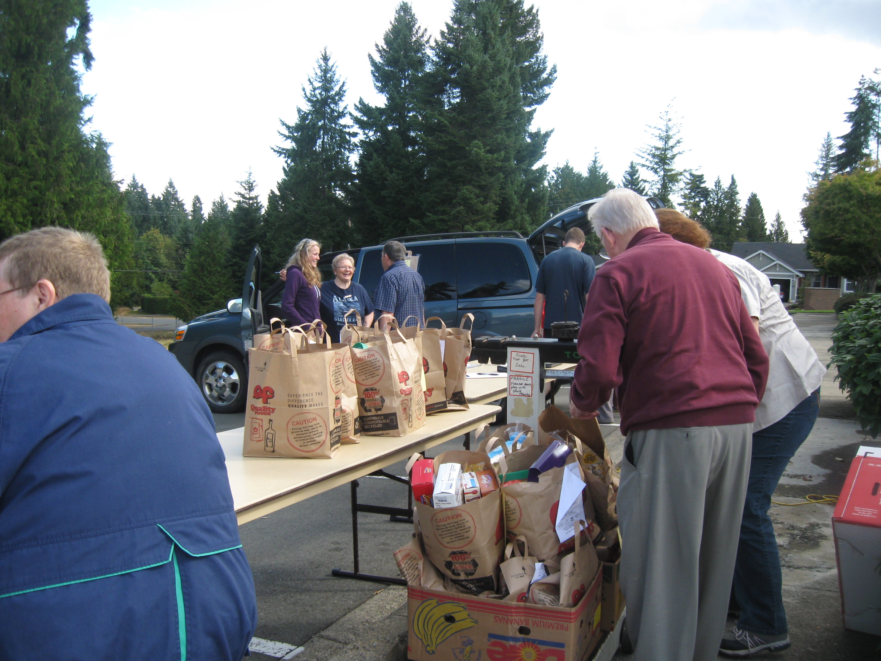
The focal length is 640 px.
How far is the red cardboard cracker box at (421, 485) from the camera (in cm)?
228.5
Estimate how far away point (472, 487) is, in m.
2.244
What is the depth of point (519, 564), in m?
2.213
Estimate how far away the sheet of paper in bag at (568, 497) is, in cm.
219.5
